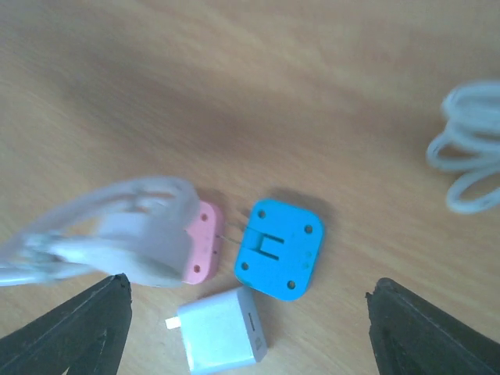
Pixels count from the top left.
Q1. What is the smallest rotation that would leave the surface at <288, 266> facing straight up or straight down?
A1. 1 degree

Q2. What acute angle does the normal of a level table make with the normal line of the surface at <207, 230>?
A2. 1 degree

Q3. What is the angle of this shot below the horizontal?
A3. 68 degrees

